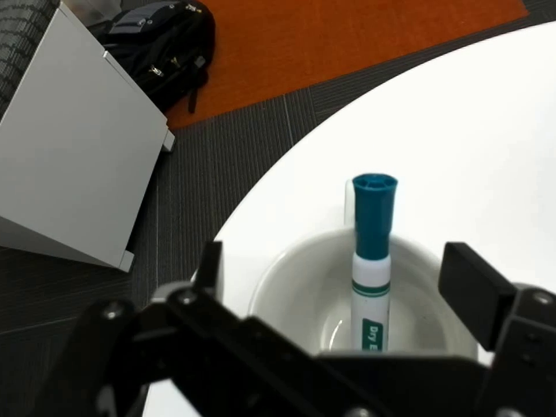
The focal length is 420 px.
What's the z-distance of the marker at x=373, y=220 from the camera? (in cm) 17.5 centimetres.
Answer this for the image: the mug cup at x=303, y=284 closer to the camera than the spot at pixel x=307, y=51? Yes.
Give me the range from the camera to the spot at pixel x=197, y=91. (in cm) 135.4 centimetres.
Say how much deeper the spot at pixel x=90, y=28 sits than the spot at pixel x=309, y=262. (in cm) 143.8 centimetres.
